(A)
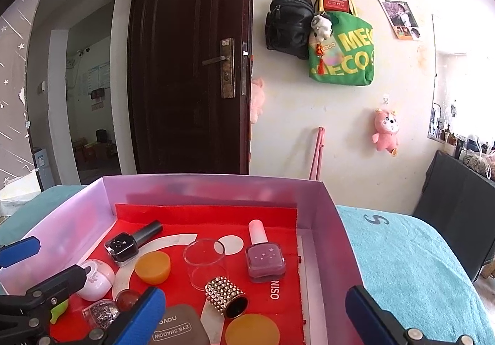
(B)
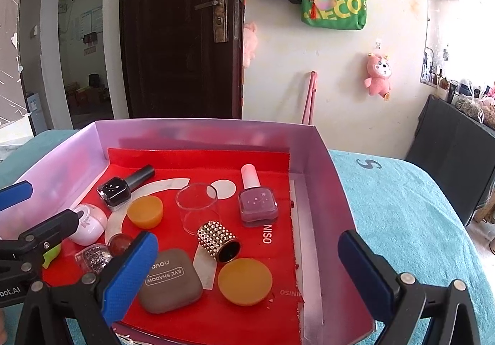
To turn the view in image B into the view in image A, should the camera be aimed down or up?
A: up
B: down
A: up
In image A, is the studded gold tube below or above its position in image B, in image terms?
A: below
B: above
A: below
